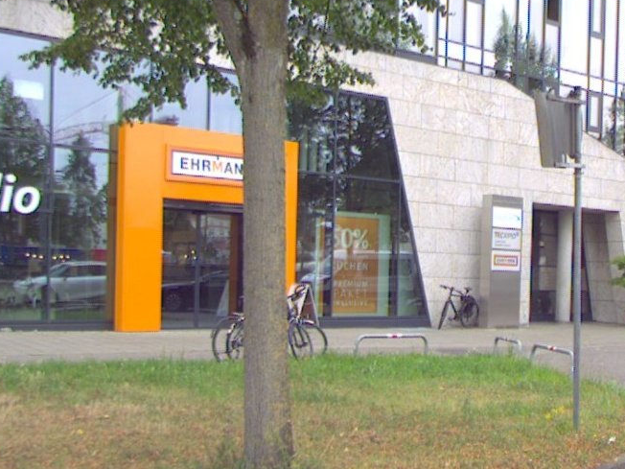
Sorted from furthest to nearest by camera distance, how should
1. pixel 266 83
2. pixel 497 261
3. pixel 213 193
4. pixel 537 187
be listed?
1. pixel 537 187
2. pixel 497 261
3. pixel 213 193
4. pixel 266 83

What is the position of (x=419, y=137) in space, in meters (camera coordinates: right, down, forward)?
(2.73, -2.32, 23.93)

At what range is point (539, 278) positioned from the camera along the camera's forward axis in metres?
29.3

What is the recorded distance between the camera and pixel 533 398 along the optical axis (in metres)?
10.3

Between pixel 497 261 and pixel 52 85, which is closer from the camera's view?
pixel 52 85

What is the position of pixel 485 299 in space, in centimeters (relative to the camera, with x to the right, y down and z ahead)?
(453, 164, 2450)

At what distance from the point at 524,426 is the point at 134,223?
12.2 meters

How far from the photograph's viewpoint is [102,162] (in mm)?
19434

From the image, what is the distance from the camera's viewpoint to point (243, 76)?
6.27 m

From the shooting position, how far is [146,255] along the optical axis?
19386mm

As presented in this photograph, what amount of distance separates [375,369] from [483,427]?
176 inches

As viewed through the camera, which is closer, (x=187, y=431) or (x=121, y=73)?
(x=187, y=431)

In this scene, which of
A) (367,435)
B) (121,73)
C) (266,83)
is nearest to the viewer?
(266,83)

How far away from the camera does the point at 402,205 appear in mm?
23573

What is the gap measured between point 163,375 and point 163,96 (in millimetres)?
3436

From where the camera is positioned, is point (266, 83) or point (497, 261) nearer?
point (266, 83)

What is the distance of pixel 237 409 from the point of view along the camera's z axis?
6233 mm

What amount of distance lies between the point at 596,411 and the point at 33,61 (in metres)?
6.70

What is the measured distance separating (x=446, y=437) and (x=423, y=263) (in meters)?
16.4

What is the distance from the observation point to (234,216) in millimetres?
21948

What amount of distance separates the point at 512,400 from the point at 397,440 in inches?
119

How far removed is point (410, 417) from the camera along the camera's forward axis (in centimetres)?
887

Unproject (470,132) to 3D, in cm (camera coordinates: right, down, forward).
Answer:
(416, -256, 2491)
